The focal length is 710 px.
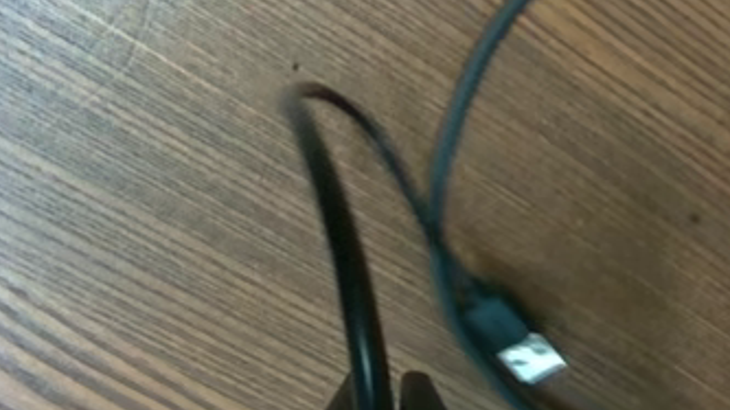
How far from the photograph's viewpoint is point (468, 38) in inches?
6.87

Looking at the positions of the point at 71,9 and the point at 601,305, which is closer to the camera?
the point at 71,9

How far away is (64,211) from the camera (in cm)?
17.4

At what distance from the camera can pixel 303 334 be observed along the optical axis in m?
0.184

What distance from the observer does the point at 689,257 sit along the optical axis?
19.0 centimetres

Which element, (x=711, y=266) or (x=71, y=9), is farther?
(x=711, y=266)

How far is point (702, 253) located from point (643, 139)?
0.119ft

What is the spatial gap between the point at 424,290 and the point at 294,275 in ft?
0.109

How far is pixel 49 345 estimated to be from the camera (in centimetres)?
17.9

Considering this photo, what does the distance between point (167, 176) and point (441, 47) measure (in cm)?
7.4

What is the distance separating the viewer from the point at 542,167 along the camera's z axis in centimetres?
18.2

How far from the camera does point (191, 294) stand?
0.591 feet

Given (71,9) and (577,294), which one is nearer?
(71,9)

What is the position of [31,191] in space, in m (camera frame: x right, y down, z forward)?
(-0.079, -0.003, 0.172)

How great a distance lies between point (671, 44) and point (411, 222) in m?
0.082

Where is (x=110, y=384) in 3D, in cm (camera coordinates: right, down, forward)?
(-6.3, 4.4, 18.2)

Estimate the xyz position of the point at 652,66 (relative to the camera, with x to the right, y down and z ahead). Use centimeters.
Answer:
(7.5, -3.6, 18.0)

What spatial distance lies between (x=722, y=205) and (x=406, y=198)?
8.6 centimetres

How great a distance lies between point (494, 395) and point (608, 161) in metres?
0.069

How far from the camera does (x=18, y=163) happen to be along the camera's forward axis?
171 mm

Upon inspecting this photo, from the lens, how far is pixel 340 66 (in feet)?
0.568
